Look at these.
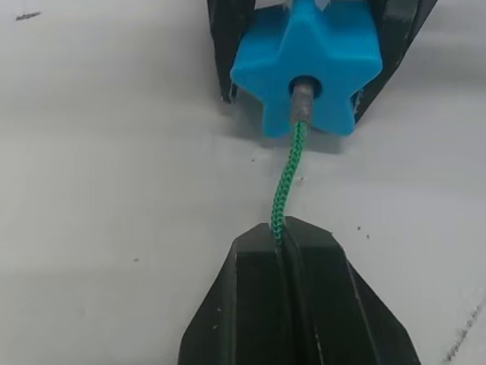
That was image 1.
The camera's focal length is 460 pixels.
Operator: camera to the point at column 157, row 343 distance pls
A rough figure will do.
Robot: 9cm
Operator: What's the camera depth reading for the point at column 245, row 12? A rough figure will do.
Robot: 11cm
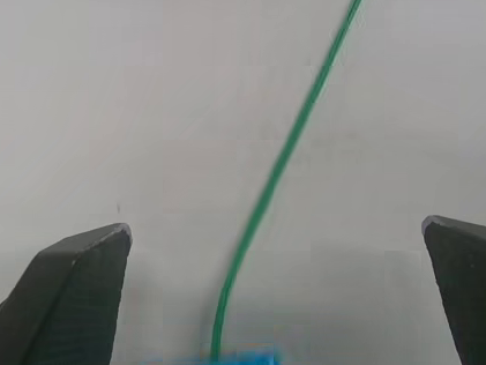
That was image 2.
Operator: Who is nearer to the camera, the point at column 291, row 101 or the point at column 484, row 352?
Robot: the point at column 484, row 352
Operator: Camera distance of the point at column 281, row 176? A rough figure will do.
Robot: 13cm
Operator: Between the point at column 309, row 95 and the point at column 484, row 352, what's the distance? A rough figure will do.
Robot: 9cm
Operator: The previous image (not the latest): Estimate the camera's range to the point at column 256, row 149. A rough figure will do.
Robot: 12cm
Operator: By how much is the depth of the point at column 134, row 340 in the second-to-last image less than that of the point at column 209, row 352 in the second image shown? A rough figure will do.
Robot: 2cm
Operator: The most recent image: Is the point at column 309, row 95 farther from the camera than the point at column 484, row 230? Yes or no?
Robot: yes
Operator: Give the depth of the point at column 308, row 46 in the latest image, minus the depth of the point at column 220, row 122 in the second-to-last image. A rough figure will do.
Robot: 3cm
